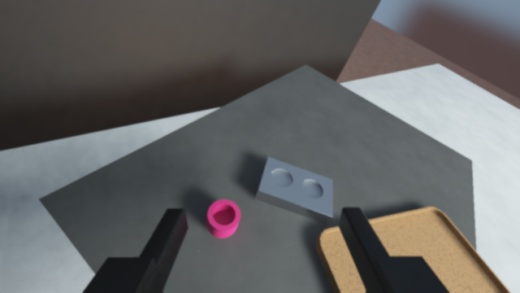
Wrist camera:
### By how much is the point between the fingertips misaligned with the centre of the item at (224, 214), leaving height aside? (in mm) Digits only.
34

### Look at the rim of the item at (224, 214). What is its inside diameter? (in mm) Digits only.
21

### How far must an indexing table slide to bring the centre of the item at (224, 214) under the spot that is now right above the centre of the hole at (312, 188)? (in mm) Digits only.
106

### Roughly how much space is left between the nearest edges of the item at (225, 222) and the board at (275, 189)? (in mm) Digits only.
29

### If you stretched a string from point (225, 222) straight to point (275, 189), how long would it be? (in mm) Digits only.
63

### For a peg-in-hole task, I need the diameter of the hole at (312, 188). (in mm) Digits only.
26

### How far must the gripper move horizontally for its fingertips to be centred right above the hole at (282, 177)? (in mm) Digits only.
85

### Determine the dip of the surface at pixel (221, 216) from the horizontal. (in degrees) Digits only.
0

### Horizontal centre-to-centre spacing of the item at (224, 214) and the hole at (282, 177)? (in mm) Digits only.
80

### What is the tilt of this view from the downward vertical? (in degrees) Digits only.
45

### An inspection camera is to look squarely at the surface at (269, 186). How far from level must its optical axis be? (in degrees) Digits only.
89

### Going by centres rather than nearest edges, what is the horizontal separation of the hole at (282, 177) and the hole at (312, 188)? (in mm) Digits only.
37

